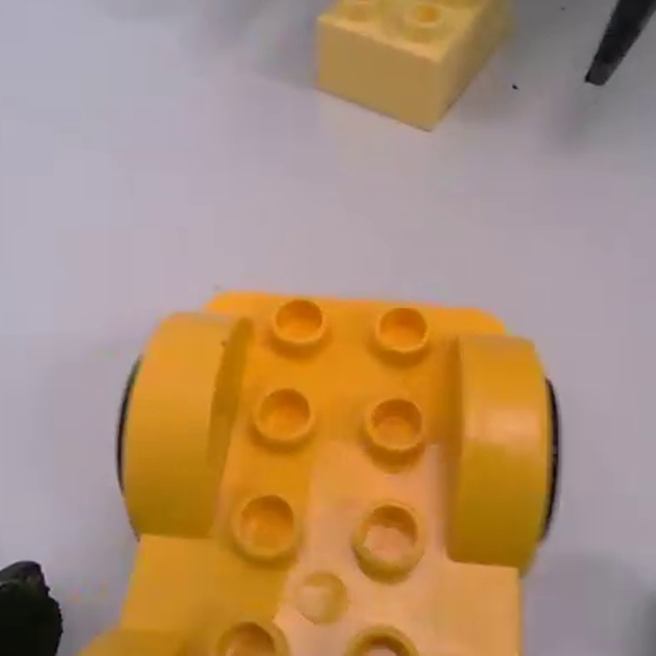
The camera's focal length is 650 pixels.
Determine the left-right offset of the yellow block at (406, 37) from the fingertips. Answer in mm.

right 10 millimeters

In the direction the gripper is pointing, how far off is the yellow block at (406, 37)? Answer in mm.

about 94 millimeters

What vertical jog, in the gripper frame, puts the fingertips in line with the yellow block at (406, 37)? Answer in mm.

up 76 millimeters

